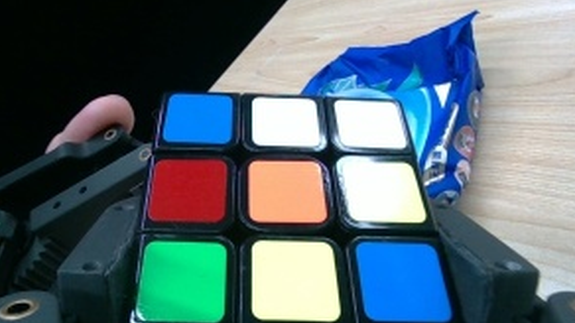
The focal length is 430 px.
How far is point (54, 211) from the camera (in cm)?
13.5
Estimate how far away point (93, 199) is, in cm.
13.3
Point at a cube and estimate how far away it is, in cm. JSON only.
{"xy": [282, 193], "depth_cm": 8.4}
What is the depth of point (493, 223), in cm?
21.4
